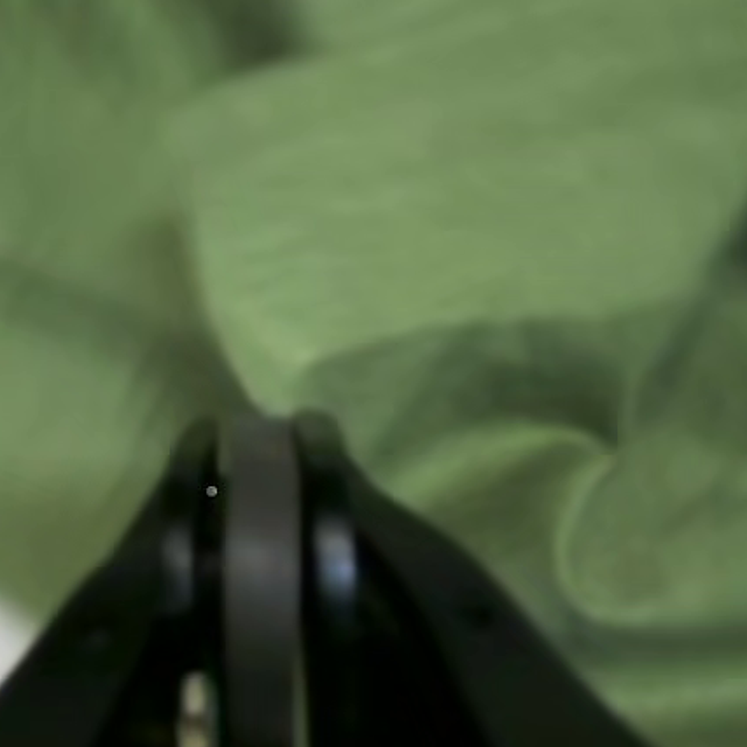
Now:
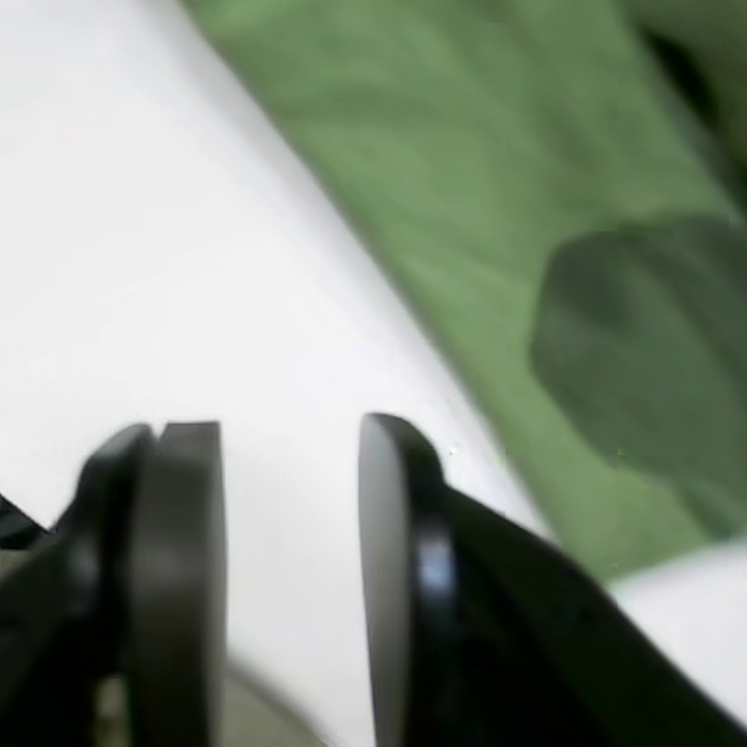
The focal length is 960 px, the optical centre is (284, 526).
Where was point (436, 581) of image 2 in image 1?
on the gripper
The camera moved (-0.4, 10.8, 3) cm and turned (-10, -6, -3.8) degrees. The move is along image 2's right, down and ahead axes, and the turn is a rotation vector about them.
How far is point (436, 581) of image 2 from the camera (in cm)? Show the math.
Match in image 1: it moves with the camera, so can't triangulate
Depth by eye ≈ 8.8 cm
